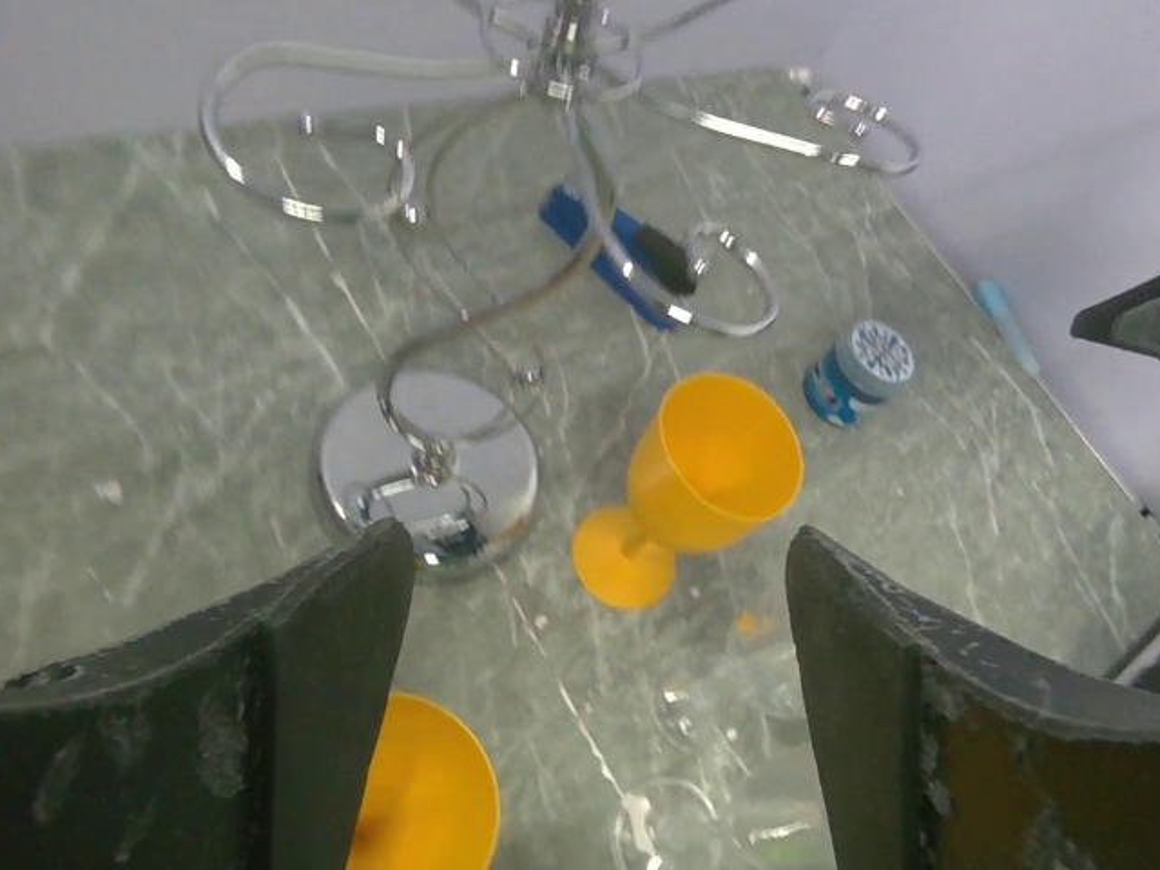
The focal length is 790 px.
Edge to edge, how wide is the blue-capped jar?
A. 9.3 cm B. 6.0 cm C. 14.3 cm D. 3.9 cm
B.
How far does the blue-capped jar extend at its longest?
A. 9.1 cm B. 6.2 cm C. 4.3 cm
A.
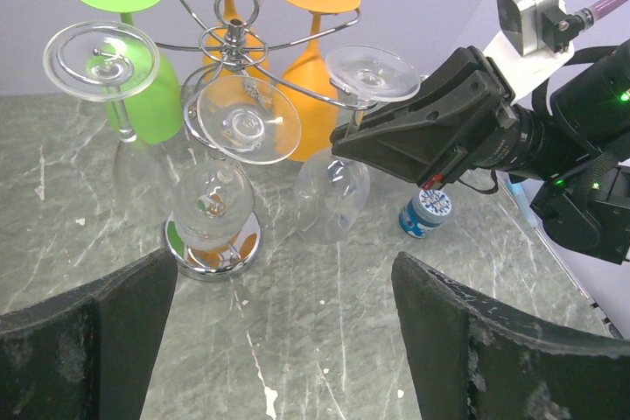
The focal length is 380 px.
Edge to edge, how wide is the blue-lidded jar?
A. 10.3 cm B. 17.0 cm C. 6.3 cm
C.
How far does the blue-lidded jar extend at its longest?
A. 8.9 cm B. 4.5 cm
A.
